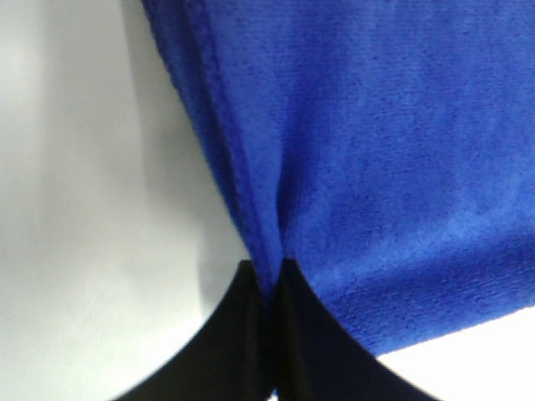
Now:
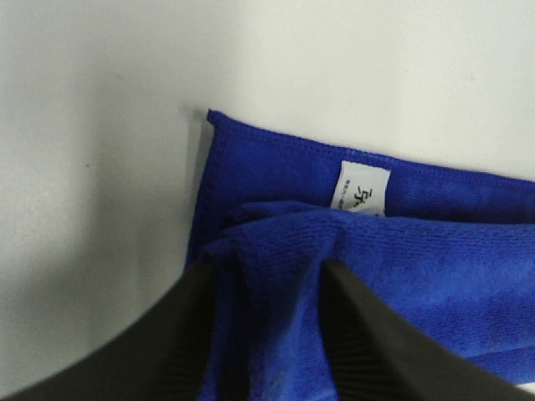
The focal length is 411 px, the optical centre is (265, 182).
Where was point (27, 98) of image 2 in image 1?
out of view
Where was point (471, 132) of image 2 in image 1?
out of view
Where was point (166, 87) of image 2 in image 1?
out of view
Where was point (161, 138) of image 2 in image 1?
out of view
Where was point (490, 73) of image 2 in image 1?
out of view
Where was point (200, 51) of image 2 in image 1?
out of view
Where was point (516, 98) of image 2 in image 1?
out of view
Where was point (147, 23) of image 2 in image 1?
out of view
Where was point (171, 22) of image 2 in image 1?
out of view
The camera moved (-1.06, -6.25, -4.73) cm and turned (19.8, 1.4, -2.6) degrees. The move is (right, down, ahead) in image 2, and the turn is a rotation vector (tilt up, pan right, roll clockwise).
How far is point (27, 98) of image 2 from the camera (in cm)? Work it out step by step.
In image 1: out of view, so can't triangulate
Estimated depth ≈ 12.9 cm
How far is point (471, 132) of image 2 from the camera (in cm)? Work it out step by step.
In image 1: out of view, so can't triangulate
Estimated depth ≈ 20.3 cm
